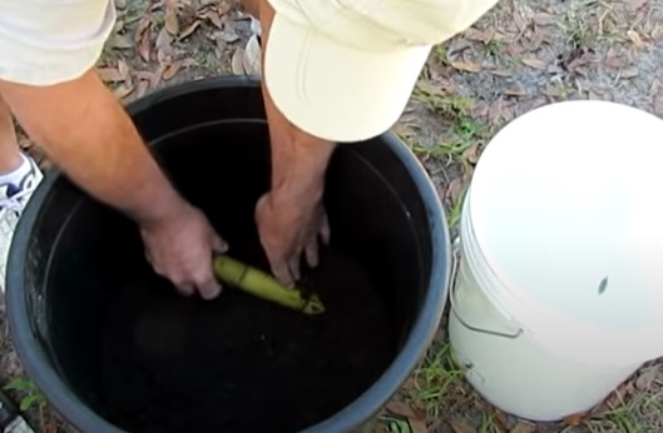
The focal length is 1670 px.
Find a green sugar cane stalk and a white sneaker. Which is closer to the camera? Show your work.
Green sugar cane stalk: at (265, 285), depth ≈ 262.5 cm
White sneaker: at (253, 50), depth ≈ 304.0 cm
Comparison: 262.5 < 304.0
Answer: green sugar cane stalk
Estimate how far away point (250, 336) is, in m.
2.703
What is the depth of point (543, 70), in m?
3.127
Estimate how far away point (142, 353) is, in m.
2.664
